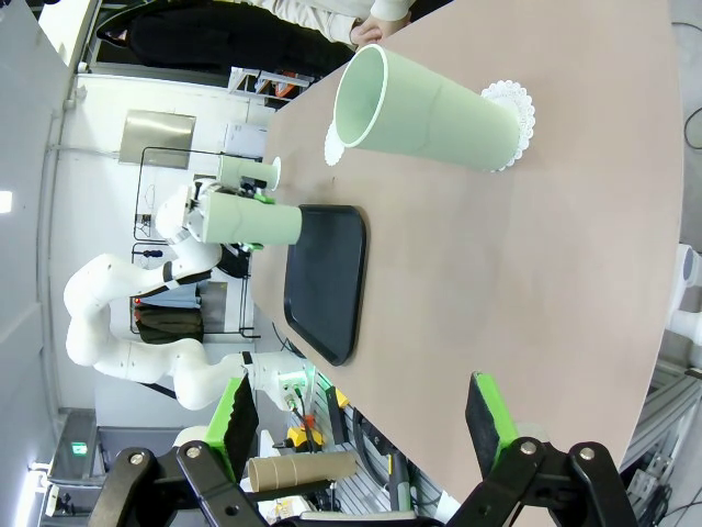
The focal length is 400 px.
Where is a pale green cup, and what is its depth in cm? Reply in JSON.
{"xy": [396, 107], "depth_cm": 26.9}
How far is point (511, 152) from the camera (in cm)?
34.7
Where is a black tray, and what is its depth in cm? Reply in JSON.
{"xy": [327, 257], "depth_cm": 71.6}
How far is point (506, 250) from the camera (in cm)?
36.0
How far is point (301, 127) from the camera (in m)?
0.899
